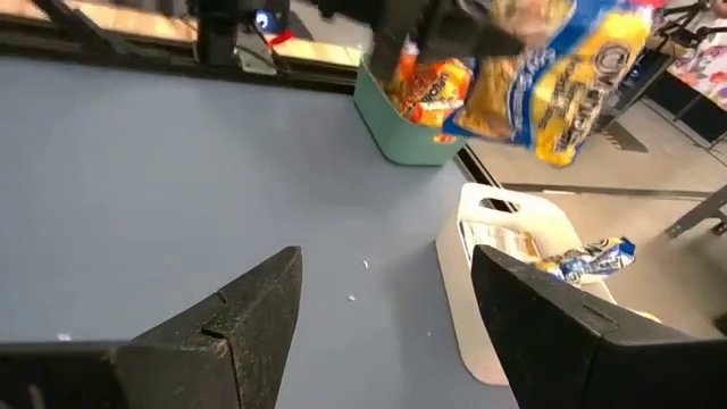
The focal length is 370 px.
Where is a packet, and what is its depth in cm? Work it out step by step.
Pixel: (588, 263)
Endpoints: (583, 248), (592, 281)
Apparent size = √((592 - 583)² + (281 - 248)²) = 34 px
Actual size ≈ 2.8 cm
Distance from the camera = focal length · actual size / apparent size = 370 · 2.8 / 34 = 30.5 cm
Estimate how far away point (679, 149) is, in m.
3.78
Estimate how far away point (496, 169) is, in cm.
231.8
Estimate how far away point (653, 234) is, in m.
2.40
